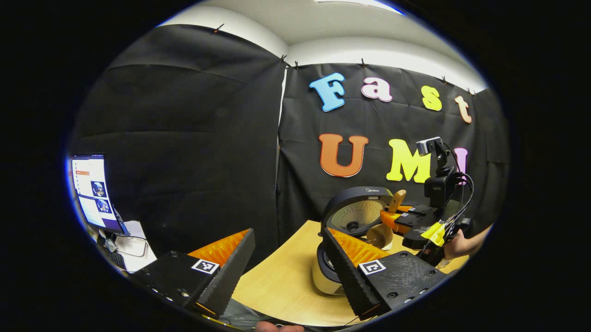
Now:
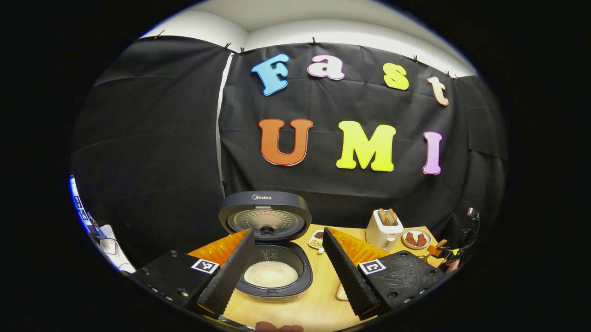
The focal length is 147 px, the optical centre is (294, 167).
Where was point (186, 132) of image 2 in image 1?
[250, 137]
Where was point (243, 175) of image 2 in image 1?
[300, 184]
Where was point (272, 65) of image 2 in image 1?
[329, 83]
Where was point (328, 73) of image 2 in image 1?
[379, 95]
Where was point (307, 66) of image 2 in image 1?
[361, 87]
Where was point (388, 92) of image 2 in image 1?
[426, 113]
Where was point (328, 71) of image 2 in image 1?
[379, 93]
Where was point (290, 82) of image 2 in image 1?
[346, 101]
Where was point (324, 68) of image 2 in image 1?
[375, 90]
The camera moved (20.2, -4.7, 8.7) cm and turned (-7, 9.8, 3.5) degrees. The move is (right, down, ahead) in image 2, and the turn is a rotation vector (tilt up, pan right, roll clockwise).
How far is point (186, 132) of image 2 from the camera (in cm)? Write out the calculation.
In image 1: (250, 137)
Lens distortion: too large to triangulate
Estimated depth ≈ 63.5 cm
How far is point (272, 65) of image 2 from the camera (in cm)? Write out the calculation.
In image 1: (329, 83)
Lens distortion: too large to triangulate
Estimated depth ≈ 74.2 cm
